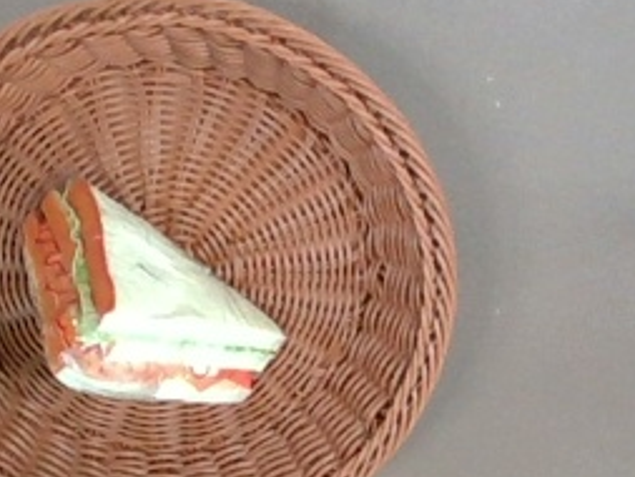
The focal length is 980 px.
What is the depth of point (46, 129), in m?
0.510
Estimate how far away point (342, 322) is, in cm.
53.0
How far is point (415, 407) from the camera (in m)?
0.497
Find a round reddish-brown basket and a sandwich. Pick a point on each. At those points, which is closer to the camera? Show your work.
Round reddish-brown basket: at (214, 116), depth ≈ 50.2 cm
Sandwich: at (136, 317), depth ≈ 41.9 cm
Comparison: 41.9 < 50.2
Closer: sandwich
